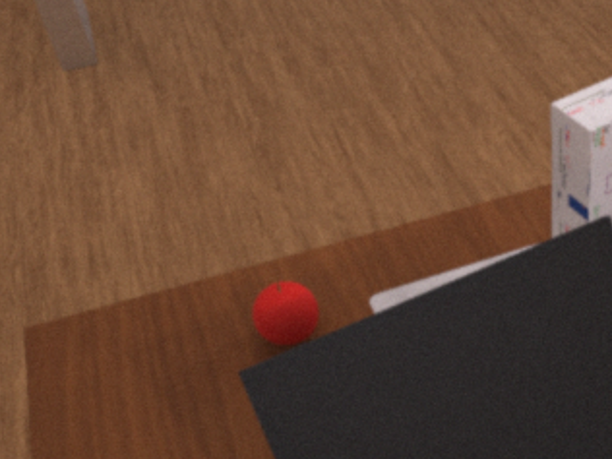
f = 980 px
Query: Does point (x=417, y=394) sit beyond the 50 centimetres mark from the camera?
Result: yes
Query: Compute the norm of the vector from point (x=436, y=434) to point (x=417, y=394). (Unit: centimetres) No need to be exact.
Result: approximately 4 centimetres
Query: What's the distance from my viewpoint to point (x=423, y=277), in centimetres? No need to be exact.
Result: approximately 104 centimetres
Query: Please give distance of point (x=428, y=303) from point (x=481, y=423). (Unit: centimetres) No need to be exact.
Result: approximately 11 centimetres
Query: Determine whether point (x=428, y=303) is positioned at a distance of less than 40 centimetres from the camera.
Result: no
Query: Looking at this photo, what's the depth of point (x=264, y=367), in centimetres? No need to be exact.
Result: approximately 74 centimetres
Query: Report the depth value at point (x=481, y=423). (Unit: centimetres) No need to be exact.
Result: approximately 77 centimetres
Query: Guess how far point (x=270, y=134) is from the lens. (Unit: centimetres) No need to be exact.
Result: approximately 296 centimetres
